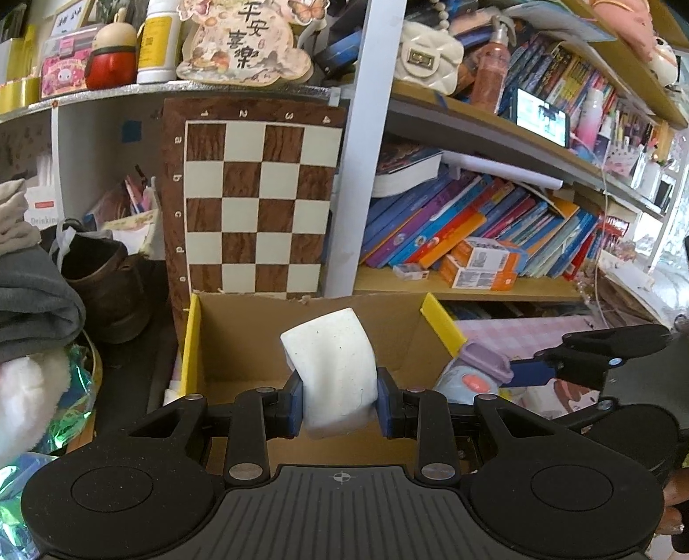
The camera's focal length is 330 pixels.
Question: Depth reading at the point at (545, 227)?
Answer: 588mm

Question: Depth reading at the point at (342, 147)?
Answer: 353mm

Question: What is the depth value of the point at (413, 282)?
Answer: 524mm

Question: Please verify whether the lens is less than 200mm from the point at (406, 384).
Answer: No

